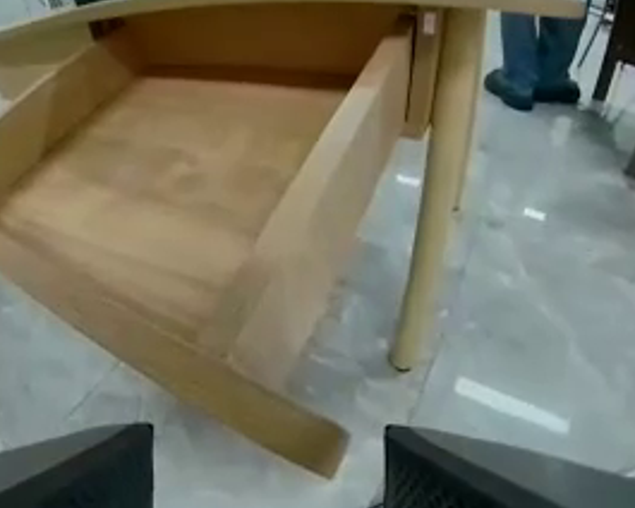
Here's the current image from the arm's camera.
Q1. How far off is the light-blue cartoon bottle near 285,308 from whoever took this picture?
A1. not in this picture

